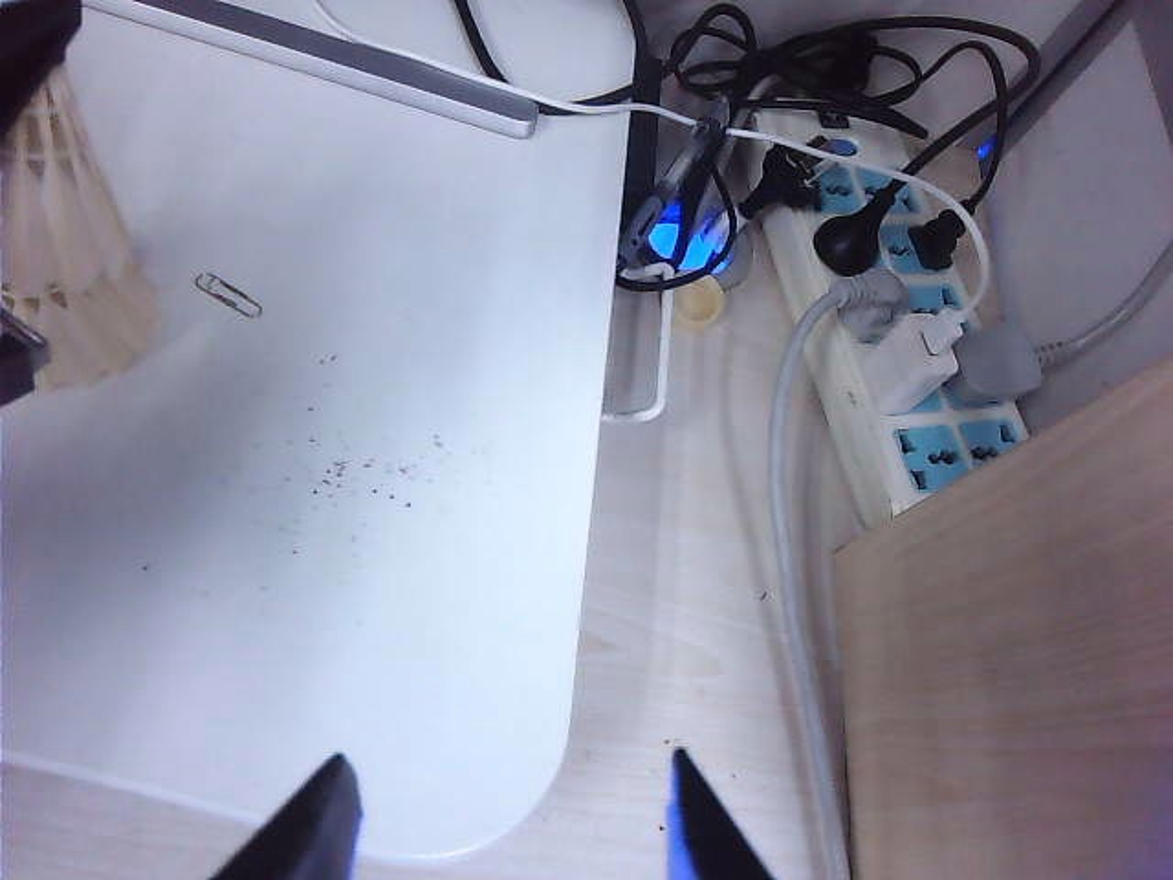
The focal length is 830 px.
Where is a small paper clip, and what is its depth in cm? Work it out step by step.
Position in the image: (213, 285)
Opposite edges: (198, 277), (261, 315)
Size in pixels = √((261 - 198)² + (315 - 277)²) = 74 px
Real size ≈ 2.8 cm
Depth = focal length × real size / size in pixels = 830 × 2.8 / 74 = 31.4 cm
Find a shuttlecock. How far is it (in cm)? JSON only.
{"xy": [76, 285], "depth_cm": 27.2}
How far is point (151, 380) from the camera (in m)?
0.304
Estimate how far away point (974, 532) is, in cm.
31.7
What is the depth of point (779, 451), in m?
0.430
